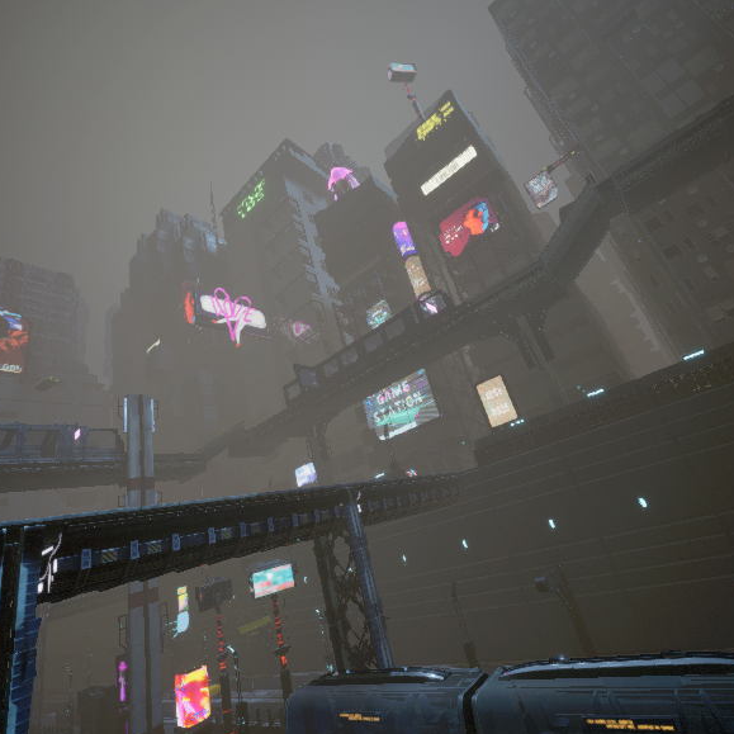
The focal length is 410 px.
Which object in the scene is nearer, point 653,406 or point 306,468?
point 653,406

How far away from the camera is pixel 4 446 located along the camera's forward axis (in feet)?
115

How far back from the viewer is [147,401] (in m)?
39.8

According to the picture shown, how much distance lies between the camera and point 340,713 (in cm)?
1423

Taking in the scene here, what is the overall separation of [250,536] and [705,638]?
24.1 metres

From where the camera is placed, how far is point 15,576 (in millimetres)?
11876

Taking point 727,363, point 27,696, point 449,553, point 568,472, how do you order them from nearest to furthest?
point 27,696 → point 727,363 → point 568,472 → point 449,553

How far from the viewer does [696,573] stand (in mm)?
22063

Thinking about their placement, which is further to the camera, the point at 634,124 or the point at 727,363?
the point at 634,124

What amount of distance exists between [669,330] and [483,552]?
26561 mm

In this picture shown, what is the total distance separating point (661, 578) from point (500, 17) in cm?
5779

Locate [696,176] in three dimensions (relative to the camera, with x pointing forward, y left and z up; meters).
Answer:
(28.34, -23.33, 13.49)

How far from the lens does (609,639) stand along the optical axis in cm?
2429

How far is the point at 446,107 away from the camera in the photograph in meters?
50.3

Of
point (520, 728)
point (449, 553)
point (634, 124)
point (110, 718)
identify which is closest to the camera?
point (520, 728)

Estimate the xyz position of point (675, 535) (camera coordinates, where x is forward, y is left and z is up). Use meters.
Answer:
(22.82, -17.04, -9.30)

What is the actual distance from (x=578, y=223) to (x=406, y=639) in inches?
1345

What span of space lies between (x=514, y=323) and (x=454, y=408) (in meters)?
16.1

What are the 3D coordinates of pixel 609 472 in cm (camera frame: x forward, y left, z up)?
(2515, -1484, -643)

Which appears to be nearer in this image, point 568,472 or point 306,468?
point 568,472

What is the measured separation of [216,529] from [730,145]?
37.7m

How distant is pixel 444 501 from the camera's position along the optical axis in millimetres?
28799

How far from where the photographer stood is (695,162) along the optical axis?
26880 mm
